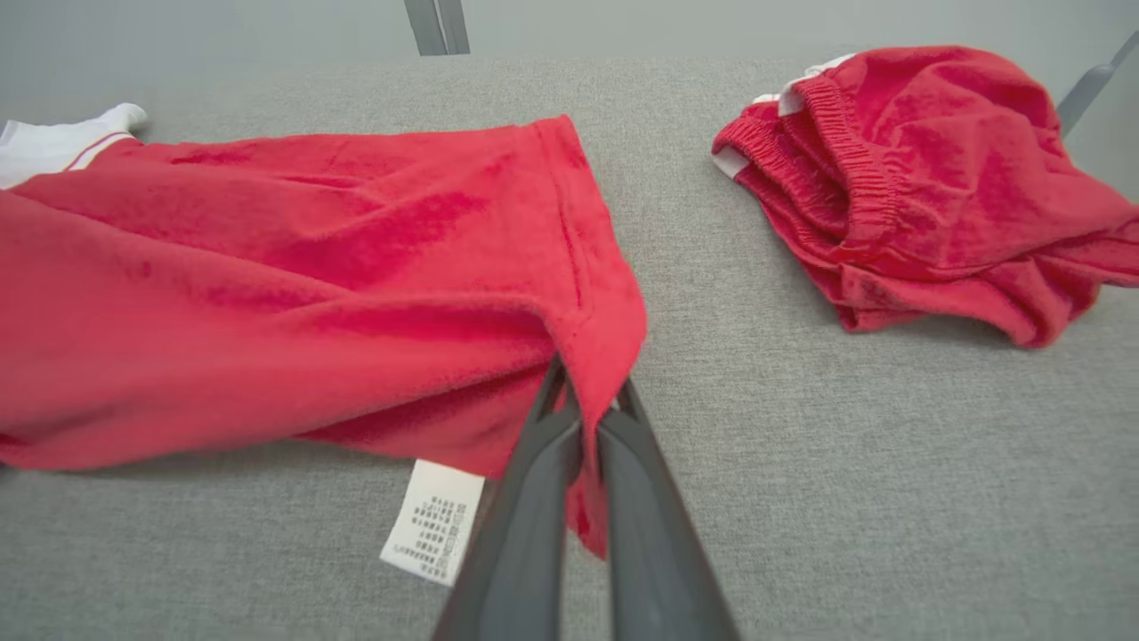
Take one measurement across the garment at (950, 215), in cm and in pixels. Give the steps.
True size ≈ 15.3 cm
Endpoints: (830, 62), (1051, 343)
Size in pixels = √((1051 - 830)² + (343 - 62)²) = 357 px
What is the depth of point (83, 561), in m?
0.147
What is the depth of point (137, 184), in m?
0.214
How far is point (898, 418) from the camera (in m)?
0.163
